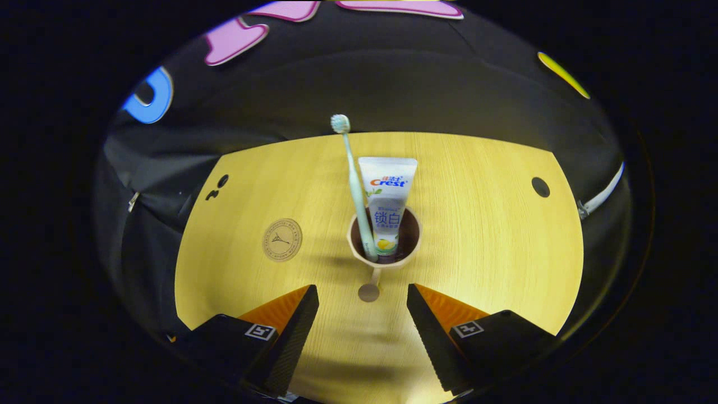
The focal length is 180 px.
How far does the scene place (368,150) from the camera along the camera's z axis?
0.38m

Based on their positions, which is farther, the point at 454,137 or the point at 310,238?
the point at 454,137

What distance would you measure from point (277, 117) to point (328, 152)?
0.16 m

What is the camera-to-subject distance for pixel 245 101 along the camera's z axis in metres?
0.25

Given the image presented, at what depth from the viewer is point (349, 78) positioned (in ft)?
0.72

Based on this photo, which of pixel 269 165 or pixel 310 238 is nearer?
pixel 310 238

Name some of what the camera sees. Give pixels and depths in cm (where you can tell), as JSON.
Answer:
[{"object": "white toothpaste tube", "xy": [389, 196], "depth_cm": 16.3}, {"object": "round brown coaster", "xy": [282, 239], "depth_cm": 31.3}, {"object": "tan cup", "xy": [408, 240]}, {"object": "pale green toothbrush", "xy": [352, 174]}, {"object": "wooden desktop", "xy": [482, 247], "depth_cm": 23.4}]

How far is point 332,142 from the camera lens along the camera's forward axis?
0.41 m

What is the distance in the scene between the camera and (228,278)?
29.4cm

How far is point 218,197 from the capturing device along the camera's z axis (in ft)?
1.39

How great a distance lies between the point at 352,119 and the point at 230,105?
0.917 feet

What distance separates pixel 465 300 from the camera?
20.2 cm

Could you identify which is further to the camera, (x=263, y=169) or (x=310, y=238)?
(x=263, y=169)

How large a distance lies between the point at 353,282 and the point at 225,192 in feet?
1.49

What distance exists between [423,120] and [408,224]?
26.5cm

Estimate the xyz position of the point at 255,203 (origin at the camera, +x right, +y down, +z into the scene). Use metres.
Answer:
(-0.242, -0.009, 0.370)

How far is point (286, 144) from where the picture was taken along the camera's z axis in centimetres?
45.2

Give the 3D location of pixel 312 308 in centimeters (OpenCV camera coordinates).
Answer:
(-3.7, 8.9, 11.7)
